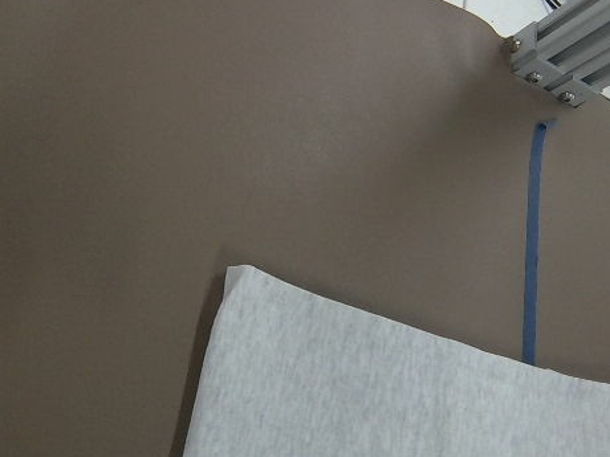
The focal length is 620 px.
please estimate depth for pixel [40, 351]
Use inches.
Answer:
approx. 9.7 in
Please give distance of pixel [40, 351] from pixel [418, 233]. Use inches.
Answer:
approx. 8.3 in
How far away does pixel [418, 233] sit from the point where this was shot (inches)?
Answer:
approx. 14.1 in
